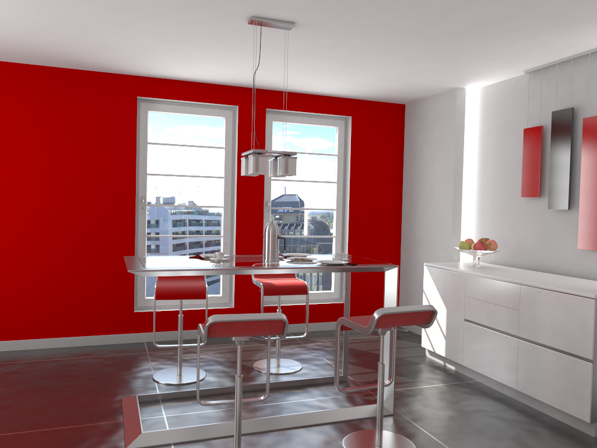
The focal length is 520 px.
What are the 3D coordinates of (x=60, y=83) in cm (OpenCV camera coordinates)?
(-220, -130, 477)

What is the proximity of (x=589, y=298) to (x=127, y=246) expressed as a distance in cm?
392

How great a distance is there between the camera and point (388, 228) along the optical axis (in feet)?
19.8

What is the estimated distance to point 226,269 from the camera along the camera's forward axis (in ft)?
9.89

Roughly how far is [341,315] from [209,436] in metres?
3.01

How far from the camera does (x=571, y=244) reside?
4.10 metres

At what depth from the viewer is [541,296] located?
352 centimetres

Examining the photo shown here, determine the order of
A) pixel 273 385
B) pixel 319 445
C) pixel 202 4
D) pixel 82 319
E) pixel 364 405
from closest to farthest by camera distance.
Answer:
pixel 319 445 < pixel 202 4 < pixel 364 405 < pixel 273 385 < pixel 82 319

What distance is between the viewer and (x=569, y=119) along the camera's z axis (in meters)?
4.06

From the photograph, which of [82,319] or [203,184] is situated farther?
[203,184]

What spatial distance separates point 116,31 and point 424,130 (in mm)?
3339

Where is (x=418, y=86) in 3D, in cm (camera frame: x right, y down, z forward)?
(119, -137, 513)

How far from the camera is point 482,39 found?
3702 millimetres

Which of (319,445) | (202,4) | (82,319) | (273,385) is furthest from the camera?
(82,319)

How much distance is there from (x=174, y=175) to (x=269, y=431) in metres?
2.97

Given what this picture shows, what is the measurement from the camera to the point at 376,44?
152 inches

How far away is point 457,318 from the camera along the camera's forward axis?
14.3ft

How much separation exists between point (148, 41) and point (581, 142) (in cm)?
343

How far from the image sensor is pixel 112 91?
493cm

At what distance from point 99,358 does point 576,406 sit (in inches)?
146

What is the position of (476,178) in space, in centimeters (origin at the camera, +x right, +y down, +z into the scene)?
(178, -46, 517)

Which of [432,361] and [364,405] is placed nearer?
[364,405]

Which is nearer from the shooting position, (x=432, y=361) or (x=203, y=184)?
(x=432, y=361)
